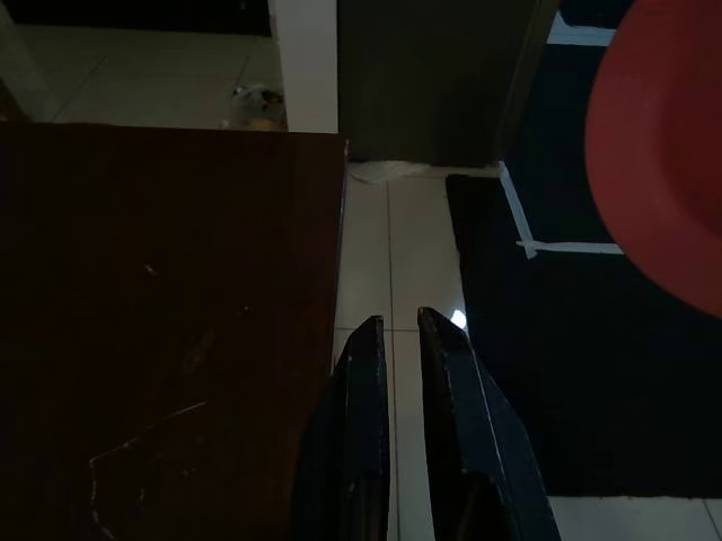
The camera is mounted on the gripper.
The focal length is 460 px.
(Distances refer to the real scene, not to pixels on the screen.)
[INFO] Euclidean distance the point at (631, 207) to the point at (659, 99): 7.3 centimetres
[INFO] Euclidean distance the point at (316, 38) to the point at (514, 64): 46.6 centimetres
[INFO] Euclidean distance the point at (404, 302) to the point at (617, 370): 44.8 centimetres
